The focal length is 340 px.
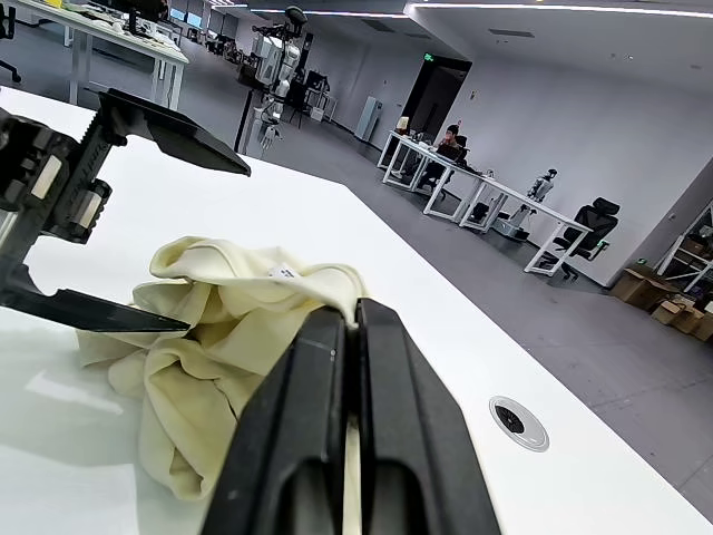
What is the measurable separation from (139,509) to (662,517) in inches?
15.57

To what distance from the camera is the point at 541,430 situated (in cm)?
32.5

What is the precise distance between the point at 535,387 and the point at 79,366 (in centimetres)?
41.6

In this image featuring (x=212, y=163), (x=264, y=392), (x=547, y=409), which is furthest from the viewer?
(x=547, y=409)

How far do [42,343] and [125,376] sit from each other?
6.3cm

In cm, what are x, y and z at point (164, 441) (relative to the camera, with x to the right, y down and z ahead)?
(-9.6, 7.8, 17.1)

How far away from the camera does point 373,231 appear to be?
25.18 inches

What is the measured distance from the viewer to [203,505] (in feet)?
0.533

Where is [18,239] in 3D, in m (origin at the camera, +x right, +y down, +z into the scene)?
(-0.149, -0.021, 0.148)

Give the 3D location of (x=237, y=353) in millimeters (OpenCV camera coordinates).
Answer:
(-60, 34, 172)

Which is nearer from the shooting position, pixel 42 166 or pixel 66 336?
pixel 42 166

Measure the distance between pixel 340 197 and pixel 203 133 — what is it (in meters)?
0.573

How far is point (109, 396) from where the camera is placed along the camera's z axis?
7.62 inches

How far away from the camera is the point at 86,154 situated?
0.167 meters

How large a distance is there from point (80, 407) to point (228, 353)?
0.290ft

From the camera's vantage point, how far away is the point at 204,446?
16.9 centimetres

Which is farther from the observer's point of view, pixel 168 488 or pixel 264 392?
pixel 168 488

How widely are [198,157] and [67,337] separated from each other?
14.1 centimetres

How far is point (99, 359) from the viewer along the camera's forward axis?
0.202 m

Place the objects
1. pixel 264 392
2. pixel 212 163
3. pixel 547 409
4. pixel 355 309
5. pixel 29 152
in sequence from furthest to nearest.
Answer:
1. pixel 547 409
2. pixel 212 163
3. pixel 29 152
4. pixel 355 309
5. pixel 264 392

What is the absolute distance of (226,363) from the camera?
180 mm

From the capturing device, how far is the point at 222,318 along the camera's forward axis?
18.0cm

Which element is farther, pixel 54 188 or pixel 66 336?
pixel 66 336
